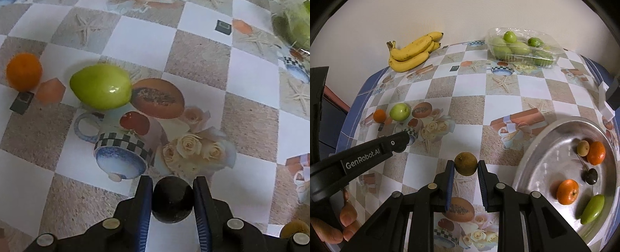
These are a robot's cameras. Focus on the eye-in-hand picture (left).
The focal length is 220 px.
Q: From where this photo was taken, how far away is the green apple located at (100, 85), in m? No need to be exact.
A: 0.17 meters.
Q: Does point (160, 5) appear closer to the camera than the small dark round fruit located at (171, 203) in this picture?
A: No.
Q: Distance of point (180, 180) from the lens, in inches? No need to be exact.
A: 5 inches.
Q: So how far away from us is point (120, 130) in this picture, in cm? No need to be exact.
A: 19 centimeters.
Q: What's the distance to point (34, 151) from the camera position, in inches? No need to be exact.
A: 7 inches.
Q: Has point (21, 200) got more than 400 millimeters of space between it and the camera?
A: No.
